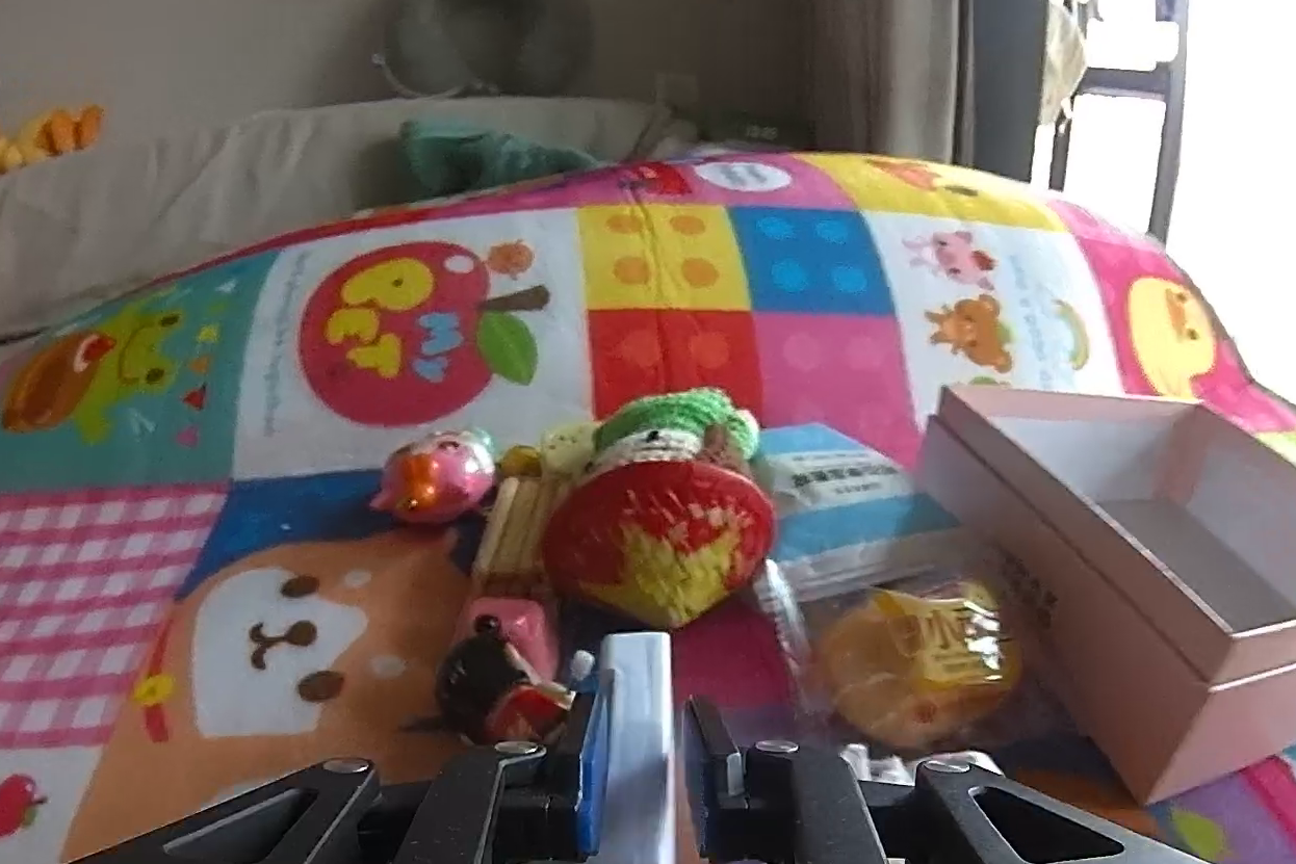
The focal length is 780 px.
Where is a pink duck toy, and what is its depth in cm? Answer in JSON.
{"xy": [437, 482], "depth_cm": 31.2}
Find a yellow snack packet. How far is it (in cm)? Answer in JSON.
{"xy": [924, 657], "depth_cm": 21.6}
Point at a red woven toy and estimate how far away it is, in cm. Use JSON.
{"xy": [654, 534], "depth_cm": 24.0}
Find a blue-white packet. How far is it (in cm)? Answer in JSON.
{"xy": [844, 492], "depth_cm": 29.4}
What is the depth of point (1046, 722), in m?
0.233
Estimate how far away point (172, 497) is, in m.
0.361
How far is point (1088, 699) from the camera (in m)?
0.232
